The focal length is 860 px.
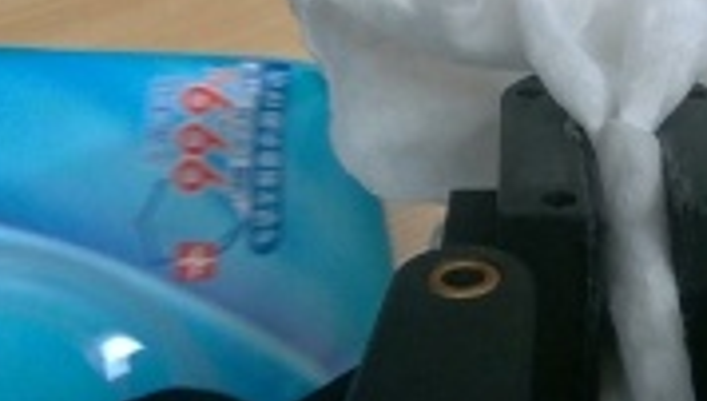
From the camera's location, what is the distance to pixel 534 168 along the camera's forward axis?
0.08 m

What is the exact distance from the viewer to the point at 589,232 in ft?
0.25

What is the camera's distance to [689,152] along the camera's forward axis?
0.08 metres

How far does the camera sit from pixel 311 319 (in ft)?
0.49

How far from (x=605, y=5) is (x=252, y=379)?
8.2 cm

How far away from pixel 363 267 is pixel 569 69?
73mm

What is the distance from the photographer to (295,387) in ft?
0.47

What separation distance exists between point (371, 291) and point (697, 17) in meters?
0.08

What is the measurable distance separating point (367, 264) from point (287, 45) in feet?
0.39

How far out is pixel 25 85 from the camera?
0.539 feet

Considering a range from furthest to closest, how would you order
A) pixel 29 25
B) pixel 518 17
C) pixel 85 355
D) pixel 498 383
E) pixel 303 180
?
1. pixel 29 25
2. pixel 303 180
3. pixel 85 355
4. pixel 518 17
5. pixel 498 383

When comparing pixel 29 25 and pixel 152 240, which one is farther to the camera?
pixel 29 25

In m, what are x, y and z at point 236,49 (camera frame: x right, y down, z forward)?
(-0.033, -0.045, 0.259)

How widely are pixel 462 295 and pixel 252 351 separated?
0.08m

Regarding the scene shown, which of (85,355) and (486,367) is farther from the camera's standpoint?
(85,355)

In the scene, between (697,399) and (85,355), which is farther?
(85,355)

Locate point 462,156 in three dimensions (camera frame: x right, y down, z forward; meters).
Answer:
(0.015, -0.006, 0.119)

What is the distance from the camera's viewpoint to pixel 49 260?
0.483ft

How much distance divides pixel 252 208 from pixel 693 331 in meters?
0.10

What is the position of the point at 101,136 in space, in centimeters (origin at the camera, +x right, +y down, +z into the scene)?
(-4.3, -1.2, 16.0)

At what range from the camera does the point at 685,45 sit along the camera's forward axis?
93mm

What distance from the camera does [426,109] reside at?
0.12 m

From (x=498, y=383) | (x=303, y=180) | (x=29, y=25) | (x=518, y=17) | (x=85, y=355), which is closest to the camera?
(x=498, y=383)
